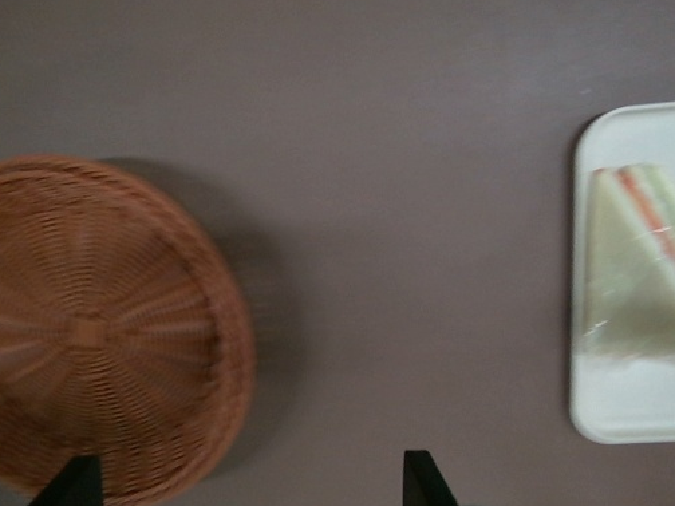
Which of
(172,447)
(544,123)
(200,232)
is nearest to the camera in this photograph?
(200,232)

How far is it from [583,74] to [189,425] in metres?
0.411

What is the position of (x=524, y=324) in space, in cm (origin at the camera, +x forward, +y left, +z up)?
(42.2, -15.1, -5.8)

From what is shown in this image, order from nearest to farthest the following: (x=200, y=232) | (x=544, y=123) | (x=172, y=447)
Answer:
(x=200, y=232), (x=544, y=123), (x=172, y=447)

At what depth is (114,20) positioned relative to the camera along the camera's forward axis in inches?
15.73

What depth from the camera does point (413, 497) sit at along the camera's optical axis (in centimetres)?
12.9

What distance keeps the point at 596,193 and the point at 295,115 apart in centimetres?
23.5

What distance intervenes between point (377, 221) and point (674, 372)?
269 mm

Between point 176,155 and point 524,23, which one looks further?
point 176,155

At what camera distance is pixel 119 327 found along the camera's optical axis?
0.426 m

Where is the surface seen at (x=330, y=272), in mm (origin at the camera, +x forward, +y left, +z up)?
(424, 6, -16)

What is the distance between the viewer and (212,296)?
0.372 m

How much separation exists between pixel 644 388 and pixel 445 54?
310mm

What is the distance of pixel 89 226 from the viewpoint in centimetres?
41.1

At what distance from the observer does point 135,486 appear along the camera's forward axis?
416 mm

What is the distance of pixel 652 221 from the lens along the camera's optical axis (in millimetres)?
397

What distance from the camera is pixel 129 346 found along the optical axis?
1.404 feet

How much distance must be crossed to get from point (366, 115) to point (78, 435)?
14.60 inches

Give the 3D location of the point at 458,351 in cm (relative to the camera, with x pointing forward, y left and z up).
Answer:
(43.0, -10.0, -8.2)

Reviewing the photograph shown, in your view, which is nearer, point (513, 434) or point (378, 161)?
point (378, 161)

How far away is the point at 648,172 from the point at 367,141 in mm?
209

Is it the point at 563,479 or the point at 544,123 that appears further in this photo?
the point at 563,479

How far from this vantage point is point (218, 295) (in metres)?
0.371
